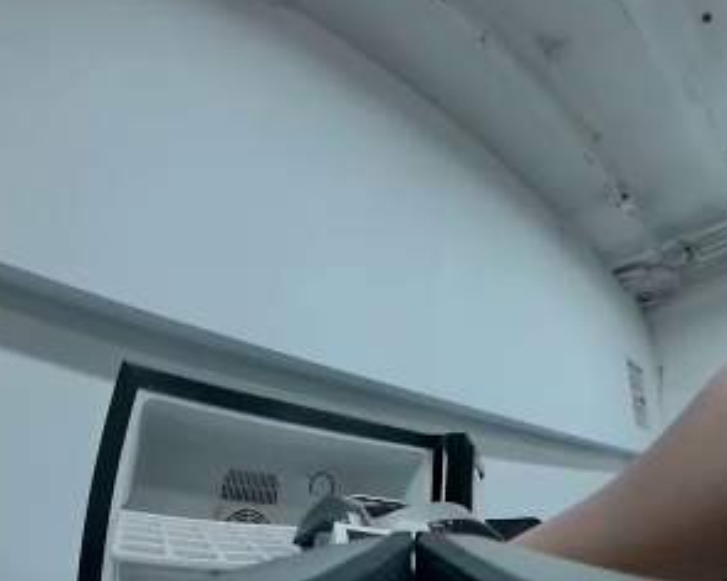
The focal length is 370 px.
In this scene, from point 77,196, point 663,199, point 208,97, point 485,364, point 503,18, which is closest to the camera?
point 77,196

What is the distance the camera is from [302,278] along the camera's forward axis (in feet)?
3.79

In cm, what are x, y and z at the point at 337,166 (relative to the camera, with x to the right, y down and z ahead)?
(-10.1, -46.9, 141.0)

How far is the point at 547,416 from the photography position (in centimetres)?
161.7

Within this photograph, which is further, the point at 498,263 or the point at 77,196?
the point at 498,263

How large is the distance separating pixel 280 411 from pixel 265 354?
0.68 m

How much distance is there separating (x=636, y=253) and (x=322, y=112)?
8.974ft

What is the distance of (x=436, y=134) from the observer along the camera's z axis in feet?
6.28

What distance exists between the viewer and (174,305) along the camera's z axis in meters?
0.92

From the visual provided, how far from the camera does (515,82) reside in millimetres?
1684

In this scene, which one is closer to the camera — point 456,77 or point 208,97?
point 208,97

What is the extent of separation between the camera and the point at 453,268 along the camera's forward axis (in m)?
1.58

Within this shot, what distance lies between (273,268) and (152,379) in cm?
78.3

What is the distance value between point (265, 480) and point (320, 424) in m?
0.23

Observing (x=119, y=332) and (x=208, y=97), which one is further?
(x=208, y=97)

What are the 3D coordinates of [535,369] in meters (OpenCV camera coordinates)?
(0.849, 0.380, 1.688)

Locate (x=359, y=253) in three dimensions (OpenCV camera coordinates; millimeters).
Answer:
(-14, -131, 1319)

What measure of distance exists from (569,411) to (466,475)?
1670 millimetres

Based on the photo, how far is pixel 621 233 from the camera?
2.56 m

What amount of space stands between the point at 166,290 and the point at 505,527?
1.35 m

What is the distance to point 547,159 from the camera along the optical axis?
2.20 meters

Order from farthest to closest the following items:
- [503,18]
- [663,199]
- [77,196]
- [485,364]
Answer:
1. [663,199]
2. [503,18]
3. [485,364]
4. [77,196]

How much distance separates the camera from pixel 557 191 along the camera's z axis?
238.2 centimetres
